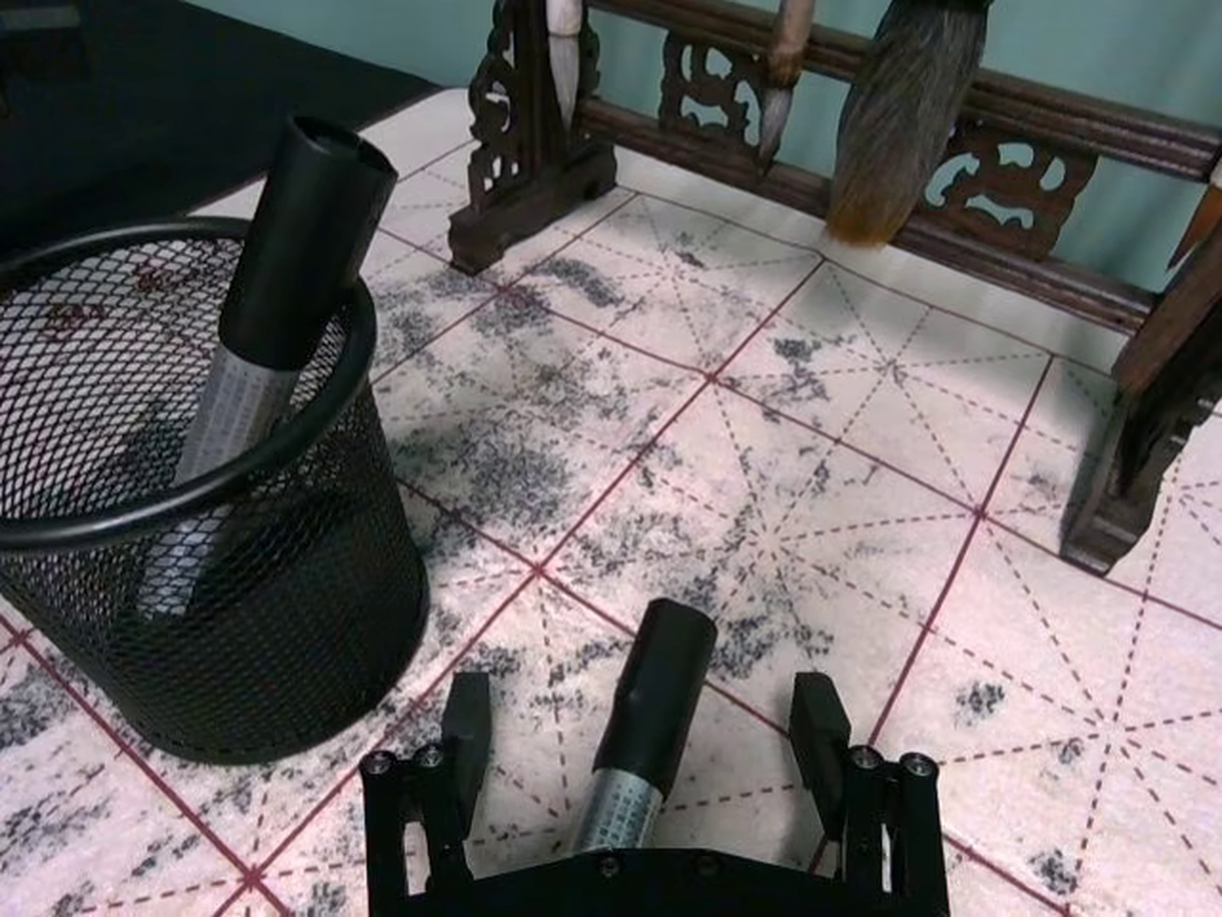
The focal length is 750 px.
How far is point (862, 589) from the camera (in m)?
0.22
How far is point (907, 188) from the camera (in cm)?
21.6
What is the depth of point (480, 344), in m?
0.29
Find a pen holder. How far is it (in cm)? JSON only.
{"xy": [298, 629], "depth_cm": 15.7}
